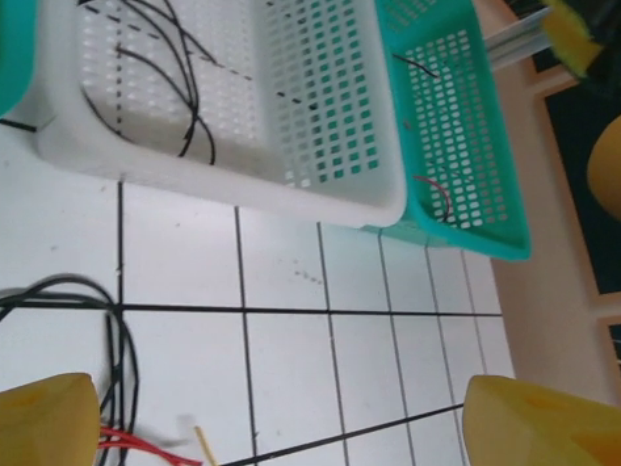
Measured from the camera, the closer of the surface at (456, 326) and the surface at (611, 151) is the surface at (456, 326).
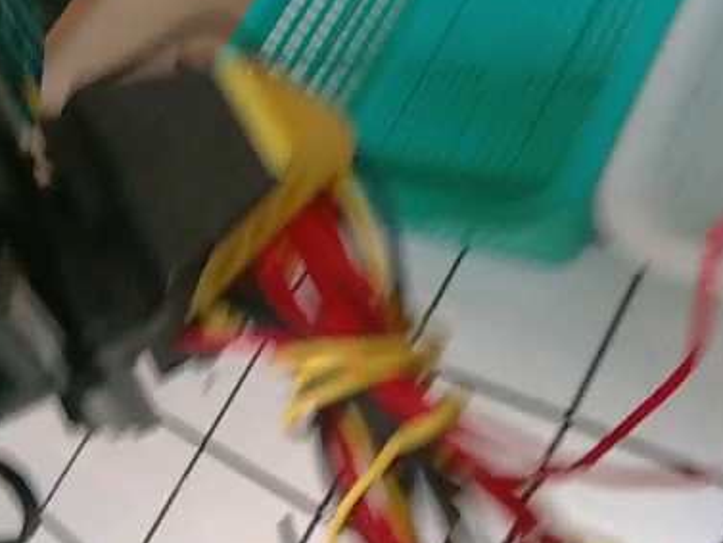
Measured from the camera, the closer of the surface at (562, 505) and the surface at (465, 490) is the surface at (465, 490).
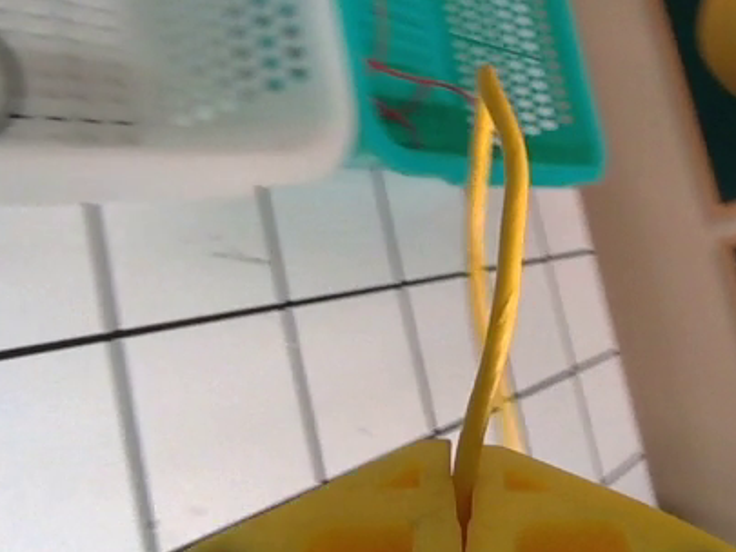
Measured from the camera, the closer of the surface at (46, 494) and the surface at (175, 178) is the surface at (175, 178).
